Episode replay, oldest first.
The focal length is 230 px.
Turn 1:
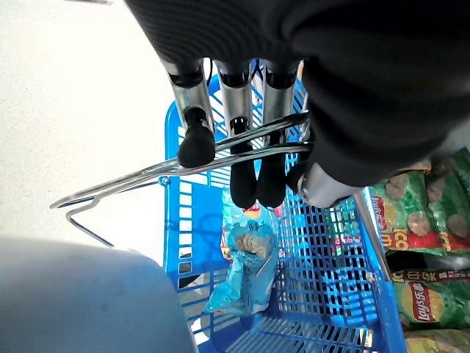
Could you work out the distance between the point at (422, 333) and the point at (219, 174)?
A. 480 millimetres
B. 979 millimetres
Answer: A
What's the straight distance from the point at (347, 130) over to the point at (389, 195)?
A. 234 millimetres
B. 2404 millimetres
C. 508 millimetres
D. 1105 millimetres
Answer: C
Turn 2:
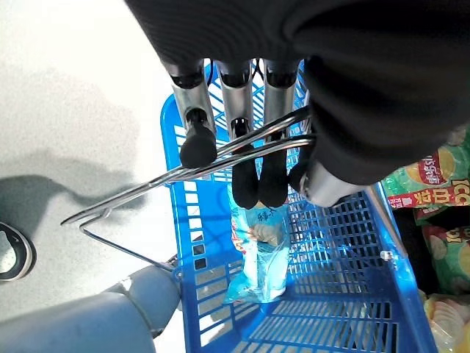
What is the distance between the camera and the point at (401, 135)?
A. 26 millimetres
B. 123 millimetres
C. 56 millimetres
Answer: C
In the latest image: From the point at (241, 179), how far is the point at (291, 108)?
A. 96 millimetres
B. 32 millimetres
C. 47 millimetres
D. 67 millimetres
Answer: C
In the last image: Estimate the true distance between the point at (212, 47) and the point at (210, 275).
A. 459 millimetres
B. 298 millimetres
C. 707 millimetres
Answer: B
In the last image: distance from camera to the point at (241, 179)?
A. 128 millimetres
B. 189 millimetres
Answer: A
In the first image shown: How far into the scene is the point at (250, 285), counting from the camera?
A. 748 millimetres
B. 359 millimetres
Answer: B
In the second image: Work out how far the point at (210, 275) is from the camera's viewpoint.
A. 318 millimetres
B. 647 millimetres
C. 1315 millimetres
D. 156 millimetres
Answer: A
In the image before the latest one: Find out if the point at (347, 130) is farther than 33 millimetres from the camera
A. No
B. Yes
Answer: B
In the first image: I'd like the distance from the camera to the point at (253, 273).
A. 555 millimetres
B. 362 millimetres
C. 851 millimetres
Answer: B
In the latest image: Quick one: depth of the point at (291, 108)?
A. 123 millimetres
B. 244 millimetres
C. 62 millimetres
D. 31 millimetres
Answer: A
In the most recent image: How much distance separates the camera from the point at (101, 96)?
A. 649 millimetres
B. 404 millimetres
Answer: A
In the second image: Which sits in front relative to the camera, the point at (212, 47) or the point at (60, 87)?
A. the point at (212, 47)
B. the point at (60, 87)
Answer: A
